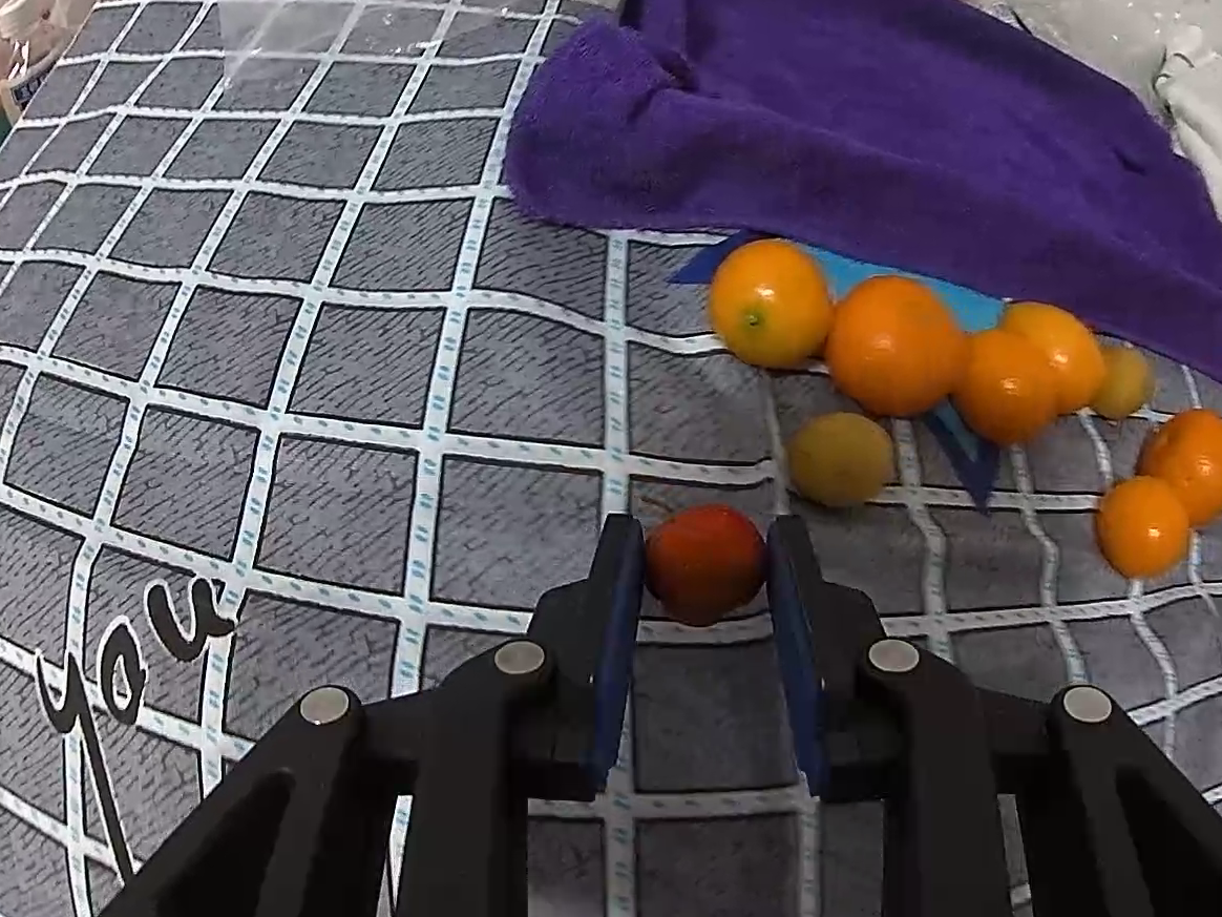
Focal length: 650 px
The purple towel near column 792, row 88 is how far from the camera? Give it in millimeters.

255 mm or so.

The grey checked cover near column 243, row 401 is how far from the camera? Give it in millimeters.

128 mm or so.

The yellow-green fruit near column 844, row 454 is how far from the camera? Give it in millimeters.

147 mm or so.

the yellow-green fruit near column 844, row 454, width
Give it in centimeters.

That'd be about 2.6 cm.

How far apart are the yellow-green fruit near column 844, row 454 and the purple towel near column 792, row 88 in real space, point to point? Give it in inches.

About 6.9 in, straight-line.

